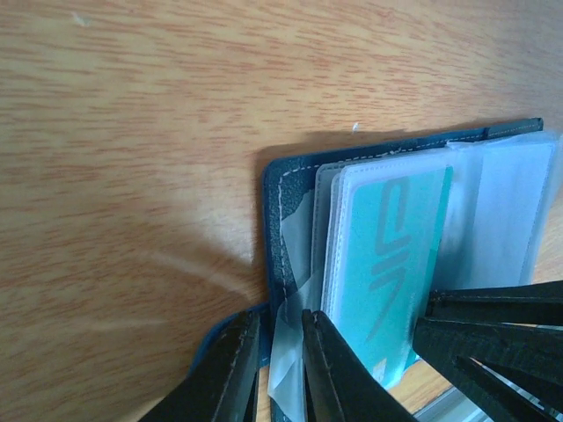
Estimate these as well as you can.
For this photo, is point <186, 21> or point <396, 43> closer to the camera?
Point <186, 21>.
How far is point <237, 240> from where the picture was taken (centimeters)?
8.9 cm.
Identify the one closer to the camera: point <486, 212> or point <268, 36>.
Point <268, 36>.
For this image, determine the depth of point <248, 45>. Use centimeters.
7.8 cm.
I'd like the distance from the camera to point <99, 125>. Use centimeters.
6.5 cm.
